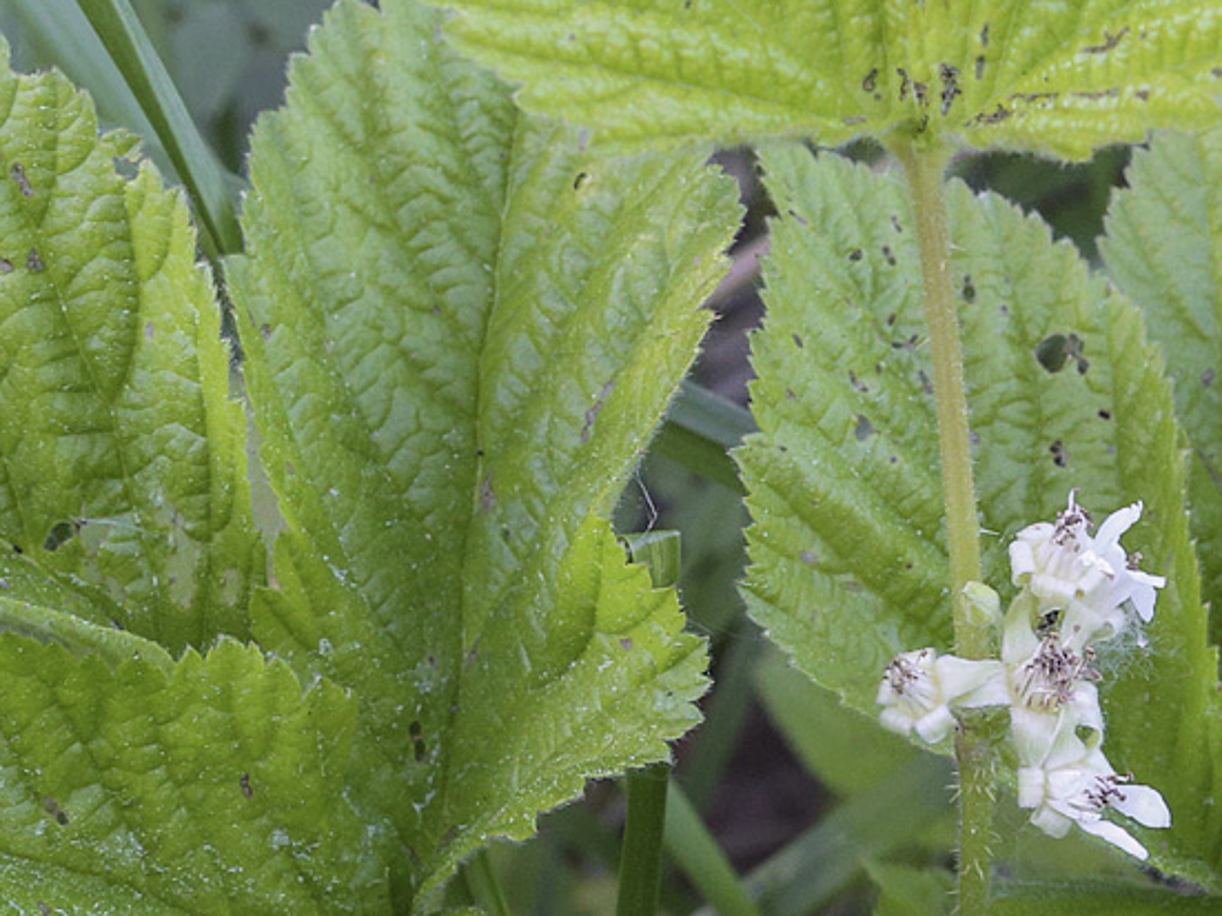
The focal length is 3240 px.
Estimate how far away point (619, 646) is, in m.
0.20
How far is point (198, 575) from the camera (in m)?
0.22
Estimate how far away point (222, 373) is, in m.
0.22
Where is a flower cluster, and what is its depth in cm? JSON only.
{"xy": [1047, 677], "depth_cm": 19.3}
